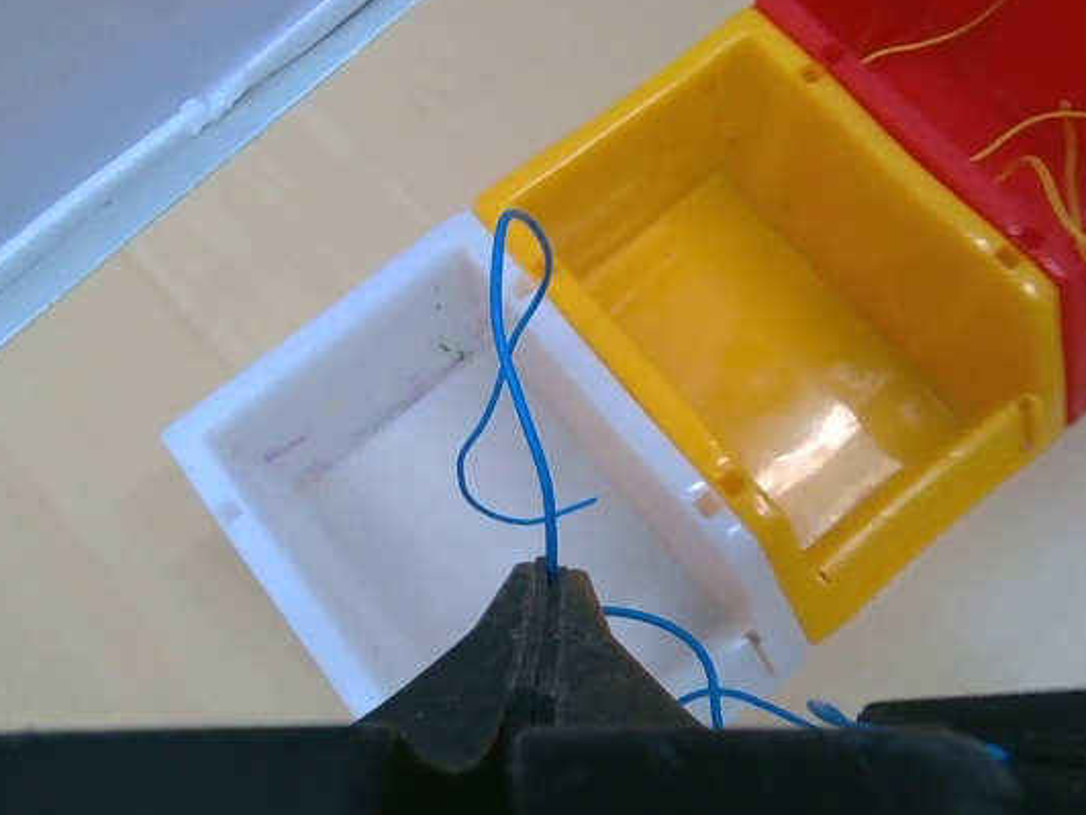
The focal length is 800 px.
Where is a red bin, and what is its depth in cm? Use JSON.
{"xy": [1023, 54], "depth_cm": 31.1}
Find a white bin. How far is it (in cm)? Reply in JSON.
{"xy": [321, 456], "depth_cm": 29.5}
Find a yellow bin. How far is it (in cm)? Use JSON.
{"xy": [819, 323], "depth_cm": 31.5}
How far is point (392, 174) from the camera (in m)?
0.34
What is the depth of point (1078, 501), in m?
0.30
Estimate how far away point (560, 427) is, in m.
0.30
